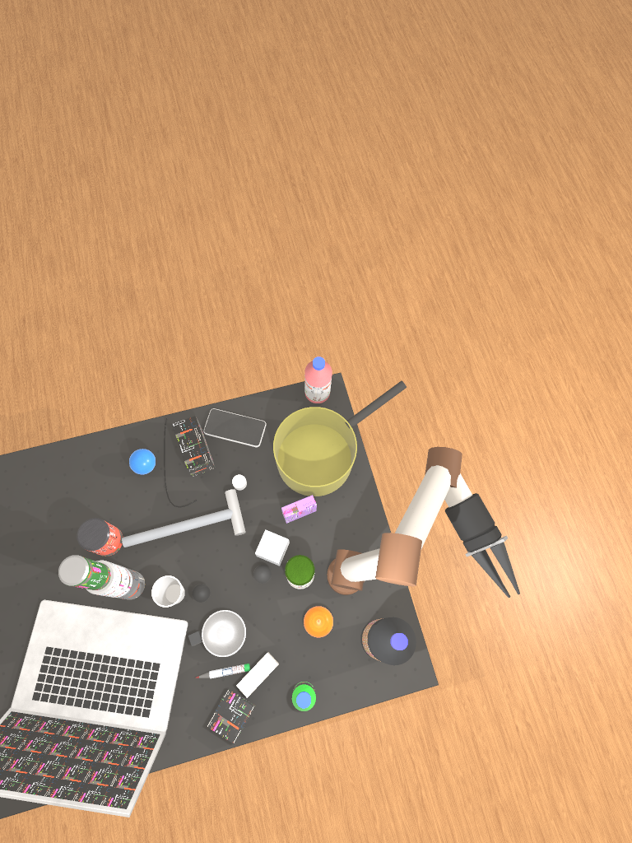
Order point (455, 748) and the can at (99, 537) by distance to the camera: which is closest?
the can at (99, 537)
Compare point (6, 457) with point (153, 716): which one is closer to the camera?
point (153, 716)
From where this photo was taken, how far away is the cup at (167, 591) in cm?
138 cm
